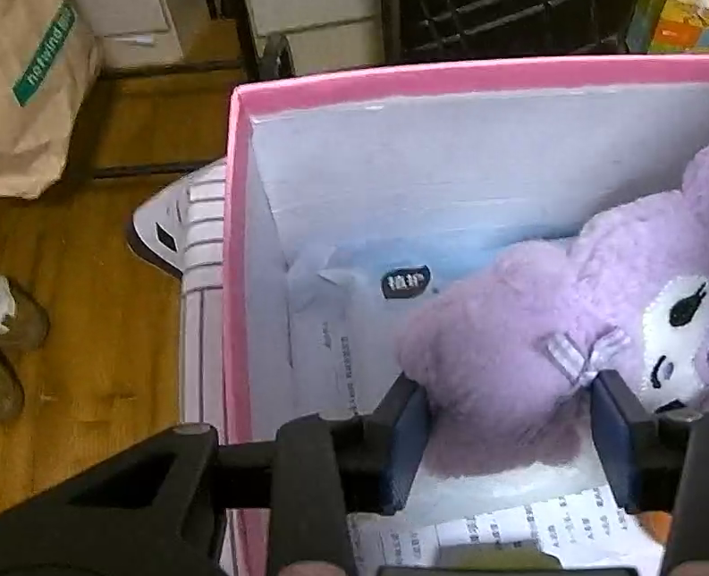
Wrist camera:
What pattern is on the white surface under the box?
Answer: Thin dark stripes
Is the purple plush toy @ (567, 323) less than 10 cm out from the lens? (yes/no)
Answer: no
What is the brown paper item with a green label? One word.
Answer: Bag
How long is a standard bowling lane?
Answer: It is about 18 metres (60 feet) from the foul line to the head pin.
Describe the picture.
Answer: A gripper holds a fluffy purple plush toy with a white face inside a pink-rimmed box that also holds a pale blue packet, above a wooden floor with a paper bag to the left.
